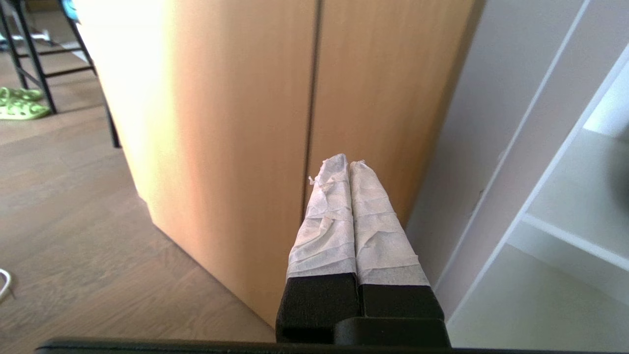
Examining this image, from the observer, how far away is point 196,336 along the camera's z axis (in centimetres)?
81.4

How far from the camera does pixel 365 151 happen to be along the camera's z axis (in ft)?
1.44

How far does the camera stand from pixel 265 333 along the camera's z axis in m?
0.85

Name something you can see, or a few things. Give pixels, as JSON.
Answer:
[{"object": "light wood door", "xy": [236, 113]}, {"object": "wooden floor", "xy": [74, 236]}]
